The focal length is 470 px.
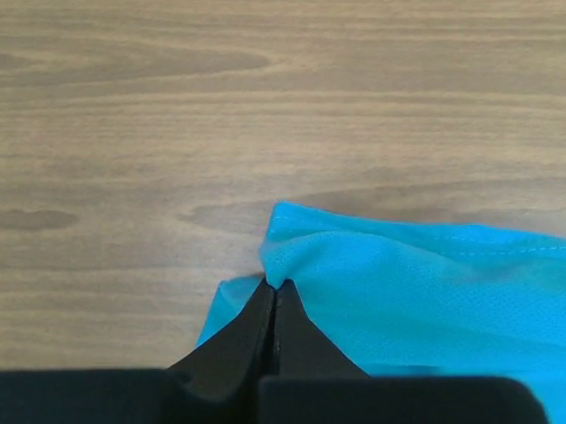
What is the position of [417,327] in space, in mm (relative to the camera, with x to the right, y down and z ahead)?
(55, 47, 187)

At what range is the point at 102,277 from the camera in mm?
218

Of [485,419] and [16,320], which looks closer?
[485,419]

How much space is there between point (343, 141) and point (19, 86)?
0.157 m

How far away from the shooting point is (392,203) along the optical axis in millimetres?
205

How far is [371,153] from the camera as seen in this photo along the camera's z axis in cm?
20.8

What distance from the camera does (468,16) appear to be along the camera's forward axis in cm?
20.8

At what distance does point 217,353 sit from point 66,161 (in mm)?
172

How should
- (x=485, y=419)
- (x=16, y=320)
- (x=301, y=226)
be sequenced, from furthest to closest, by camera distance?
(x=16, y=320)
(x=301, y=226)
(x=485, y=419)

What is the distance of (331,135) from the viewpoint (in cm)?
21.1

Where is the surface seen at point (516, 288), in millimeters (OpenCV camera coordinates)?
(94, 31, 185)

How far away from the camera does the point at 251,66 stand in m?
0.217

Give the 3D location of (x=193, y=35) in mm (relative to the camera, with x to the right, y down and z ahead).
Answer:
(-41, -82, 222)

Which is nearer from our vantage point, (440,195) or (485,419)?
(485,419)

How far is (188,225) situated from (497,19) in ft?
0.542

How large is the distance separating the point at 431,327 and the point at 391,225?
45 mm

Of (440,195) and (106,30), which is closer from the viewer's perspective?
(440,195)

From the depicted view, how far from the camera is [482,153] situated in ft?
0.665

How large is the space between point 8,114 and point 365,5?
0.176 m

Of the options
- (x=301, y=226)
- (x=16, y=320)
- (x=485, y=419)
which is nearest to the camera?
(x=485, y=419)

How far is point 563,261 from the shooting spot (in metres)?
0.189

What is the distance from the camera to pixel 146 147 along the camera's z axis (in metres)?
0.220

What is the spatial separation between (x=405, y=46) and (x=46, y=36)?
0.170 meters
